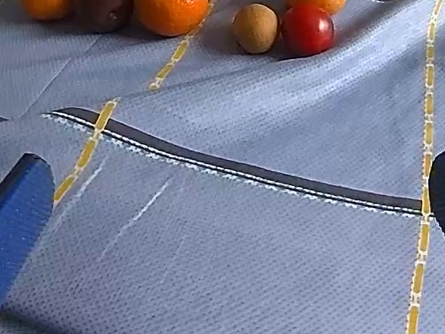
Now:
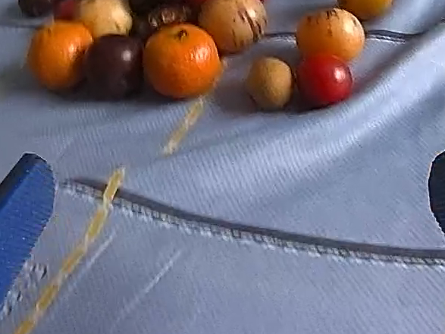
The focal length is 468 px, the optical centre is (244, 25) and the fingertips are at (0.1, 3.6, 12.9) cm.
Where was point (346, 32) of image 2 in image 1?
out of view
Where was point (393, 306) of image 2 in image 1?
[363, 248]
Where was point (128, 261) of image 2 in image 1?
[117, 191]
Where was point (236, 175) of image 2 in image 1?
[221, 114]
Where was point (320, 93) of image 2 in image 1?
[304, 42]
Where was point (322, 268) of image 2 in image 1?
[299, 207]
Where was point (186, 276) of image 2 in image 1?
[172, 207]
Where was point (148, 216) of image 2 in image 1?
[136, 148]
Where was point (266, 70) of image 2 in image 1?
[253, 15]
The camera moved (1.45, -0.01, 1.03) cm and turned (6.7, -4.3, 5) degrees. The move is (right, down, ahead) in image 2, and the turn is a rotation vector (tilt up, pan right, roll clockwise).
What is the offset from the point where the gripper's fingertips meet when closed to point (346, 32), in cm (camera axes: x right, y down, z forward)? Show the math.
Same point in image 1: out of view, so can't triangulate
Depth: about 26.3 cm
Right of the camera = (x - centre x) * depth / focal length = (346 - 244) * 26.3 / 468 = 5.7 cm
Down from the camera = (y - centre y) * depth / focal length = (32 - 25) * 26.3 / 468 = 0.4 cm
From the fingertips = (right, down, depth) - fingertips = (5.7, 0.4, 26.3) - (0.1, 3.6, 12.9) = (5.6, -3.2, 13.4) cm
Between the fingers? no
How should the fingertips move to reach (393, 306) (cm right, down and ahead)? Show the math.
Same point in image 1: (363, 248)
Lens distortion: too large to triangulate
Depth: about 15.0 cm
Right of the camera: about 5.7 cm
Down from the camera: about 10.8 cm
From the fingertips = (right, down, depth) - fingertips = (5.7, 10.8, 15.0) - (0.1, 3.6, 12.9) = (5.6, 7.2, 2.1) cm
Between the fingers? no
